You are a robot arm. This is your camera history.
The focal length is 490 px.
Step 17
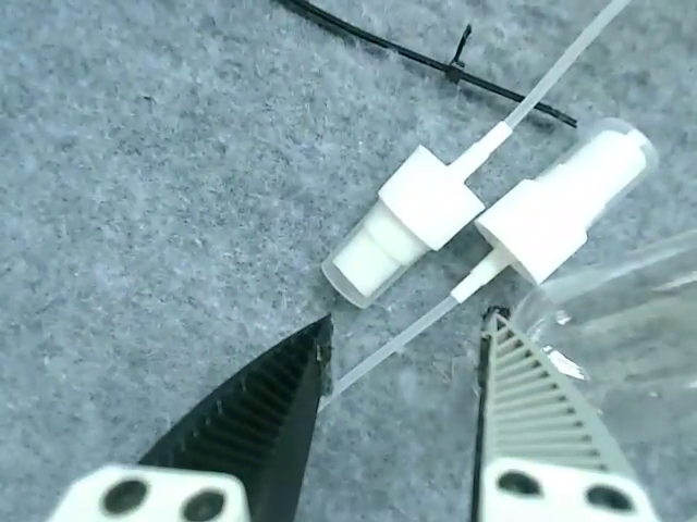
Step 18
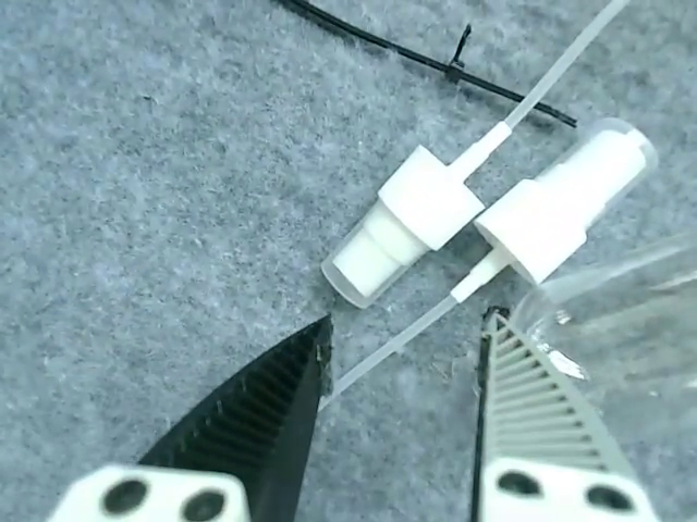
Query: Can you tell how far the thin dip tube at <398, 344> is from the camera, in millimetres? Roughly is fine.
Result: 146
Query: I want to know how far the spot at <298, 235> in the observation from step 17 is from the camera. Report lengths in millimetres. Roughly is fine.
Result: 144
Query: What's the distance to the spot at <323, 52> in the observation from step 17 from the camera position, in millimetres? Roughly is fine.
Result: 135
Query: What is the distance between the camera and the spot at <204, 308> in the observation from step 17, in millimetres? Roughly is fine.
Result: 150
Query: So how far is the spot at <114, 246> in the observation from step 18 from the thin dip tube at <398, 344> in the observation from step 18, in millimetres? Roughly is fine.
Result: 90
